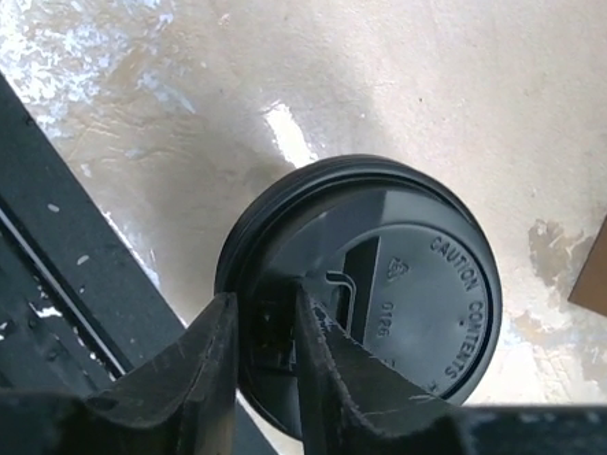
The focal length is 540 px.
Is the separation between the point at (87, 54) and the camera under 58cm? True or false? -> True.
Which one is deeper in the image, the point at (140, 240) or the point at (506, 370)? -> The point at (506, 370).
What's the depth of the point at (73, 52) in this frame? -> Around 23.3cm.
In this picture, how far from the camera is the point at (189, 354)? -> Around 9.6cm.
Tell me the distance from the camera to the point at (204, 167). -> Around 25.4cm.
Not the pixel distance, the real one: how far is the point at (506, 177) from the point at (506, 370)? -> Around 10.9cm.
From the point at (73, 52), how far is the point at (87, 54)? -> Around 0.6cm.
